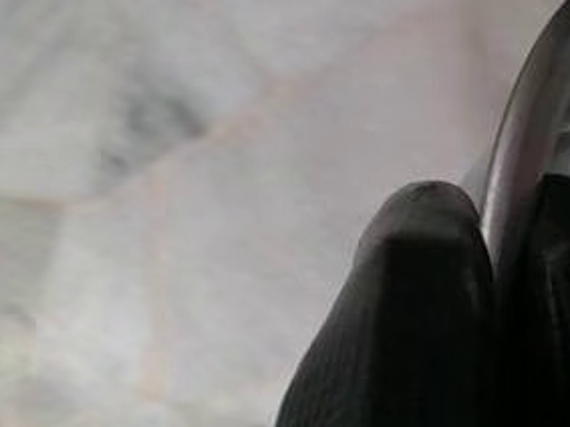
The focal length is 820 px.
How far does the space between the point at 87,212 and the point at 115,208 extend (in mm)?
29

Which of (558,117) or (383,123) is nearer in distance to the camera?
(558,117)

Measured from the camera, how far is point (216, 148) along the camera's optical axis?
2.527 feet

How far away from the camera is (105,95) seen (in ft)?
2.683

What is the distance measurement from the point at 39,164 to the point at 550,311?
808mm

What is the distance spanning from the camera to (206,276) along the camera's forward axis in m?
0.755

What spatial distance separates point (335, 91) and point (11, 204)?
330 millimetres

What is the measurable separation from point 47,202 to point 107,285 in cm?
10.5

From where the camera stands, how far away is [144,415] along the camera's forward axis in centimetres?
75.9

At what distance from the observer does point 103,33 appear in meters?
0.827

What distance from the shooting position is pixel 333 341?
6.8cm

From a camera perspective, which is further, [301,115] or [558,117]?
[301,115]

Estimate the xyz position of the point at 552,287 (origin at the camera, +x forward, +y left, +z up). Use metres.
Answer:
(0.069, -0.023, -0.006)

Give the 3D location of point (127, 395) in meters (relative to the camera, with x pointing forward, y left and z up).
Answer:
(0.766, 0.133, -0.158)

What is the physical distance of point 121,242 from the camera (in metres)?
0.787

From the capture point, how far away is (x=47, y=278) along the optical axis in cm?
80.8

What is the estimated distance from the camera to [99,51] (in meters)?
0.826

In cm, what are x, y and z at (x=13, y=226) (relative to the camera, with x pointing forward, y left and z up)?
(83.2, 25.1, -1.0)

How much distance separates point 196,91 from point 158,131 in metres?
0.051

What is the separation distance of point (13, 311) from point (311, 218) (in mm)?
293
